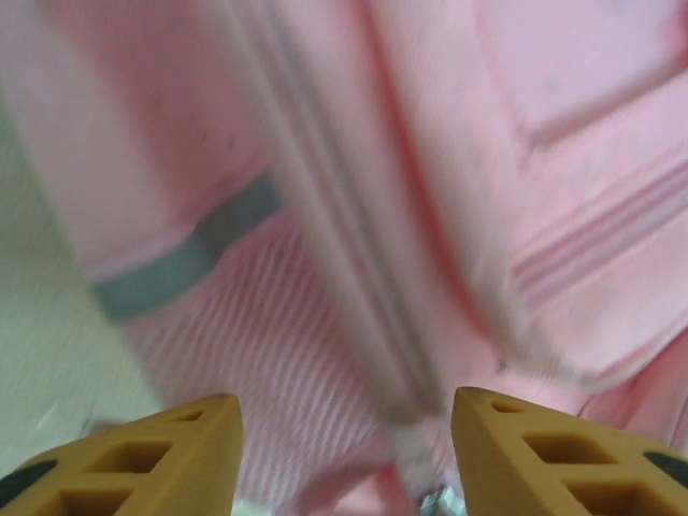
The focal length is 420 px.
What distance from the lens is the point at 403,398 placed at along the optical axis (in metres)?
0.100

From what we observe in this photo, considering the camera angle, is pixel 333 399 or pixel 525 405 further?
pixel 333 399

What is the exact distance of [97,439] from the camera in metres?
0.072

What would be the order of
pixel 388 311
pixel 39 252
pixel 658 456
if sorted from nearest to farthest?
pixel 658 456
pixel 388 311
pixel 39 252

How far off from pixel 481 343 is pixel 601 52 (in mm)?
84

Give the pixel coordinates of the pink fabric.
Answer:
(355, 246)

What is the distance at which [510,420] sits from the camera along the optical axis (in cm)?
7.4

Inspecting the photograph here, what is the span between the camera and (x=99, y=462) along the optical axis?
0.066 metres

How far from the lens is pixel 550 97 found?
0.349ft

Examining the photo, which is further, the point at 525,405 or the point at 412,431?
the point at 412,431

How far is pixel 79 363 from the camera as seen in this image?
128 mm

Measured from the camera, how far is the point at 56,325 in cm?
12.5

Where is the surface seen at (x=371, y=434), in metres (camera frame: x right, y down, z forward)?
(0.008, 0.045, 0.105)

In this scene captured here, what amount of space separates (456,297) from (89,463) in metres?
0.079

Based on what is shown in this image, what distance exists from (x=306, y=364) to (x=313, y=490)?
3.5 cm

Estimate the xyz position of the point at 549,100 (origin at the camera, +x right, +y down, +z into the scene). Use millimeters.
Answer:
(54, -40, 106)

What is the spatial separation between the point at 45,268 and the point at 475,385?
12.6cm

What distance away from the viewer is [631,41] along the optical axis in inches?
4.42
